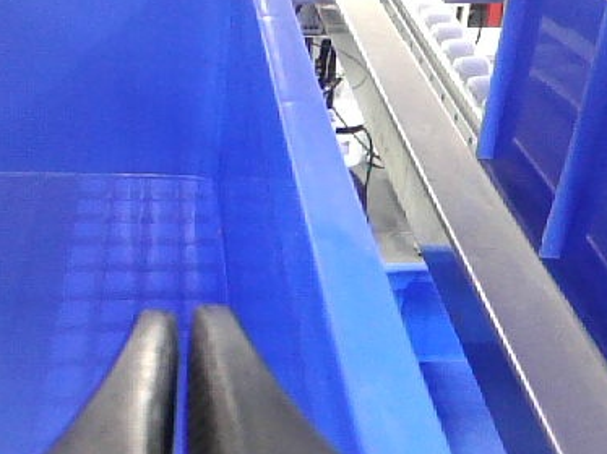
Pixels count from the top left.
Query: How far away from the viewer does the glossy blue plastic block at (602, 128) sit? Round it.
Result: roughly 38 cm
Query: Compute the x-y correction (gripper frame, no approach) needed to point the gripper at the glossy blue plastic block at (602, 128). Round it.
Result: right 20 cm and down 5 cm
